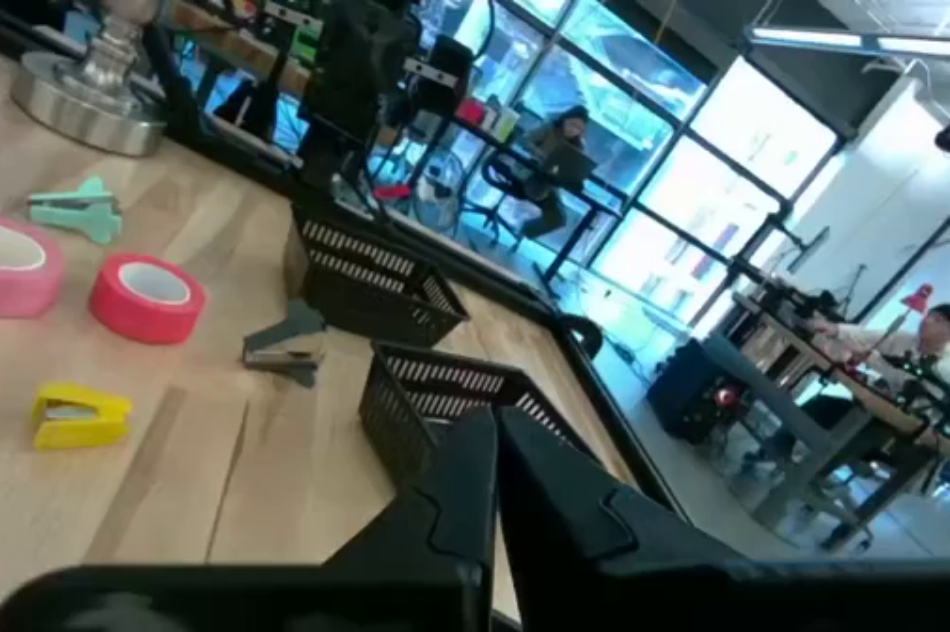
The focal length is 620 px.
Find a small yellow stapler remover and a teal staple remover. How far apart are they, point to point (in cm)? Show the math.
Small yellow stapler remover: pixel (79, 414), depth ≈ 27.0 cm
Teal staple remover: pixel (79, 209), depth ≈ 41.2 cm
Difference across the image ≈ 14.8 cm
Depth difference = 41.2 − 27.0 = 14.2 cm
Total distance = √(difference across the image² + depth difference²) = √(14.8² + 14.2²) = 20.5 cm
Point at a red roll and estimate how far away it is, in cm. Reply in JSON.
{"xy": [145, 298], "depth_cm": 35.2}
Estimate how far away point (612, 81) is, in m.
3.987
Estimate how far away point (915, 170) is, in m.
3.919
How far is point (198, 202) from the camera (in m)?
0.561
